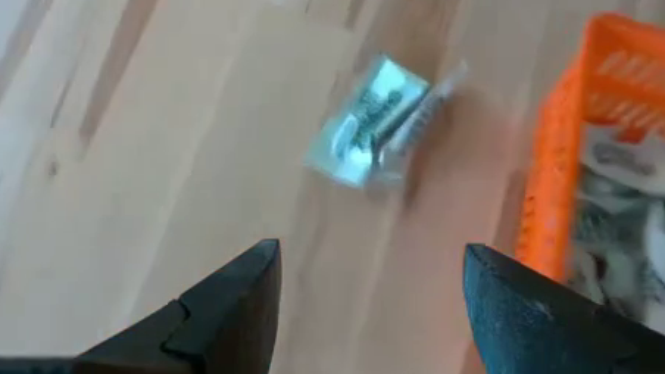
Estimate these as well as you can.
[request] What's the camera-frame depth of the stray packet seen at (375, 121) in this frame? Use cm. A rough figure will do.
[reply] 21 centimetres from the camera.
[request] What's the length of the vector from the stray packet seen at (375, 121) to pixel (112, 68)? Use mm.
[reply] Looks like 120 millimetres.
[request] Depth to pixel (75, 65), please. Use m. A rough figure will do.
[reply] Depth: 0.21 metres.
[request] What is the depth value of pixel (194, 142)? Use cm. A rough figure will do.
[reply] Maybe 21 centimetres.
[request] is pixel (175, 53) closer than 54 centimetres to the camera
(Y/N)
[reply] Y.
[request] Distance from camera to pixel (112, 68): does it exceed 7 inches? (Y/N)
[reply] Y.
